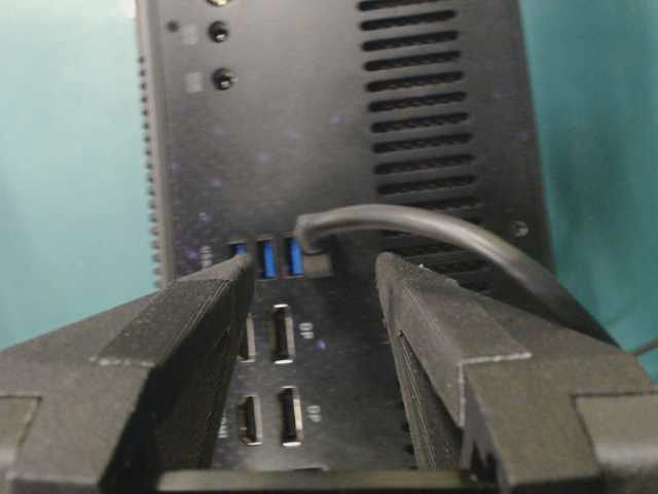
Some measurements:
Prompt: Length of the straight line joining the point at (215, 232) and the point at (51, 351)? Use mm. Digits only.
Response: 115

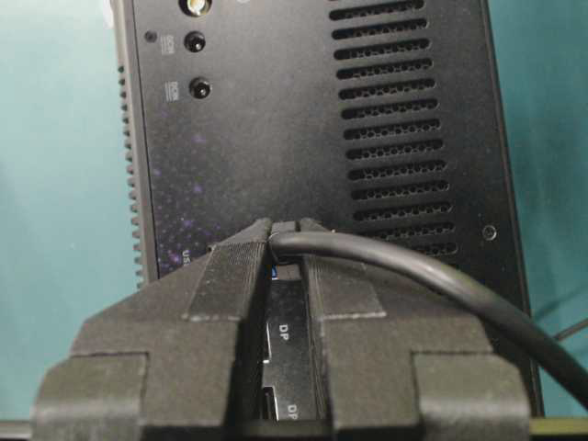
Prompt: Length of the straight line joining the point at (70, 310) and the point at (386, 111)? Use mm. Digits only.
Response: 264

